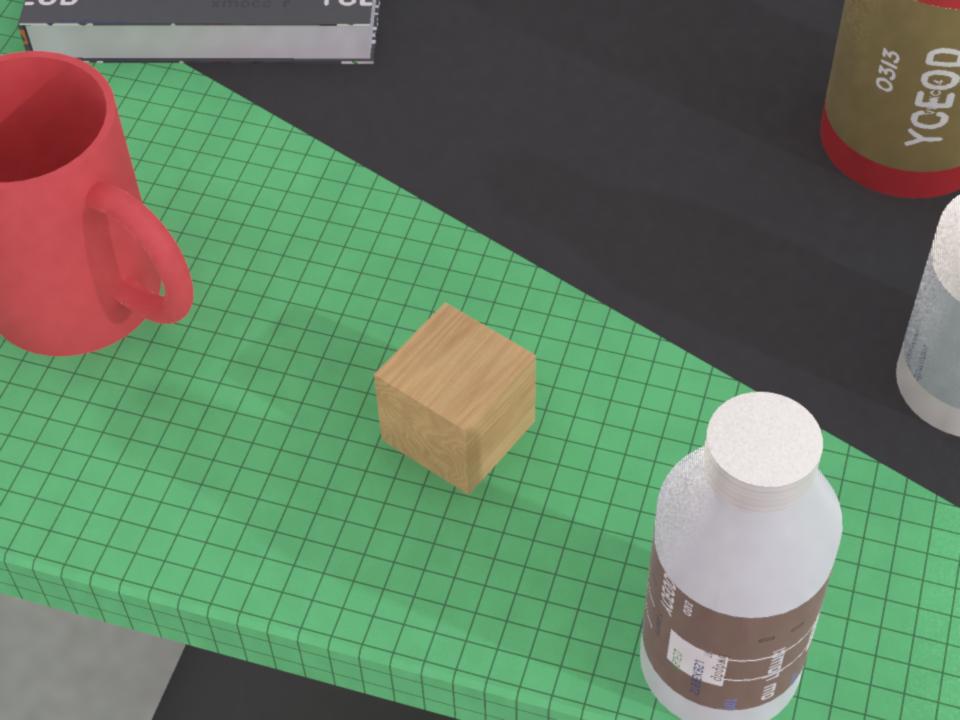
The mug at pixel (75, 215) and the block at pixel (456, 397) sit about 143 millimetres from each other.
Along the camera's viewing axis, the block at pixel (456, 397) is 546 millimetres out.
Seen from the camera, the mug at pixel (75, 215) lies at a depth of 557 millimetres.
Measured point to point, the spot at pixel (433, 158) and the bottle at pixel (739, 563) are 276 millimetres apart.
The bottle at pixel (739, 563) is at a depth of 443 millimetres.
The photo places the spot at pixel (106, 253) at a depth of 580 millimetres.
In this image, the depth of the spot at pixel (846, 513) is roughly 561 millimetres.
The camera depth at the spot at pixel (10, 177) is 614 millimetres.
